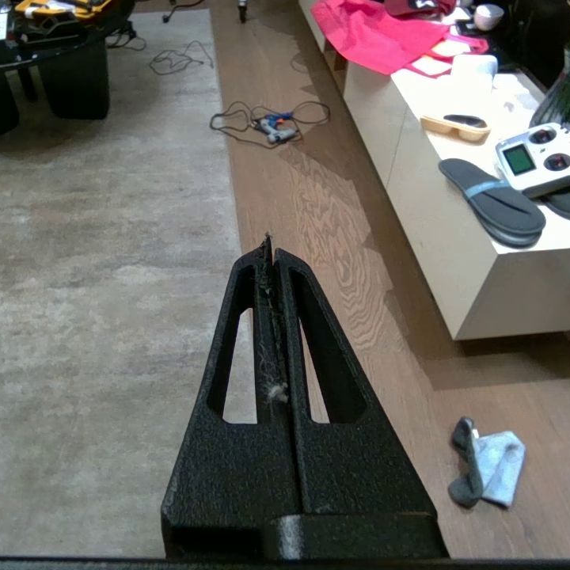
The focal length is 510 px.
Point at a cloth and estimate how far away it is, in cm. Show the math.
Pixel: (491, 452)
Edges: (472, 506), (491, 434)
Size in pixels = √((491 - 472)² + (506 - 434)²) = 74 px
Actual size ≈ 15.6 cm
Depth = focal length × actual size / size in pixels = 510 × 15.6 / 74 = 107.5 cm
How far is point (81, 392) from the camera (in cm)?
126.2
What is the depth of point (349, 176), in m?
1.792
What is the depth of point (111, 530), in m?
1.052
